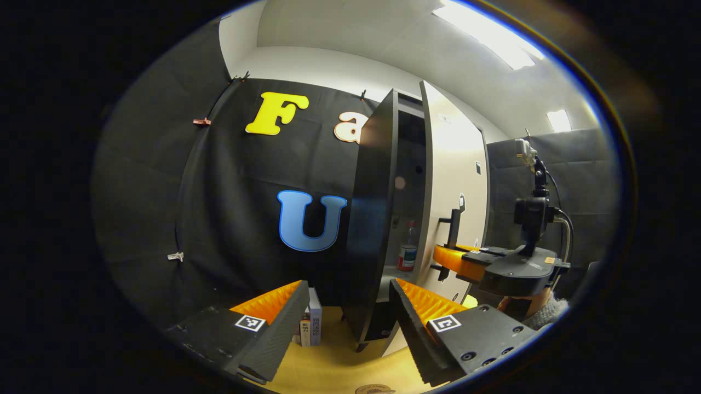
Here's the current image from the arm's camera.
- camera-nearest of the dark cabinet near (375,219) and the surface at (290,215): dark cabinet near (375,219)
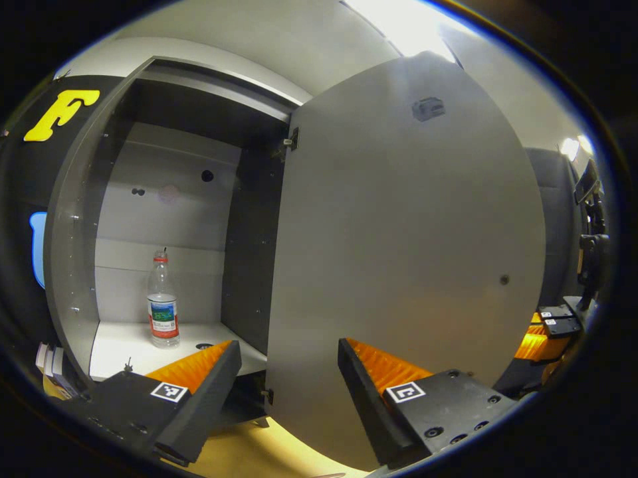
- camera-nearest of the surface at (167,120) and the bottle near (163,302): bottle near (163,302)
